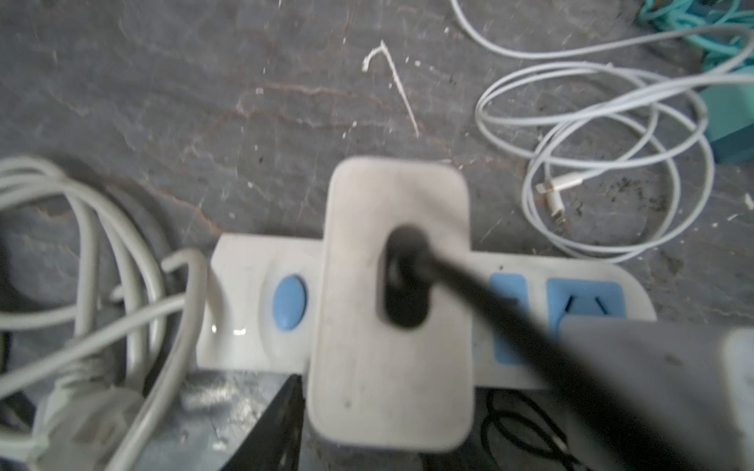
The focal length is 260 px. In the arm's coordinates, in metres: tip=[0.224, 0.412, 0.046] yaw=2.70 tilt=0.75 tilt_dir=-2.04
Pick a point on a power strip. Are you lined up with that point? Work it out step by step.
Power strip: pixel (257, 329)
Going straight down, the gripper lands at: (356, 367)
Gap right in the image ≈ -0.039 m
Gap up in the image ≈ 0.018 m
Image right, in the arm's axes = (cos(yaw), sin(yaw)) = (cos(2.70), sin(2.70)) = (-0.904, 0.427)
Image up, in the arm's axes = (-sin(yaw), cos(yaw)) = (-0.427, -0.904)
Move = gap right · image right + gap up · image up = -0.039 · (-0.904, 0.427) + 0.018 · (-0.427, -0.904) = (0.028, -0.033) m
Goal = tip + move = (0.224, 0.412) + (0.028, -0.033) = (0.252, 0.379) m
Length of the move = √(0.028² + (-0.033)²) = 0.043 m
Lined up (within 0.02 m)? 0.043 ≥ 0.02, so no
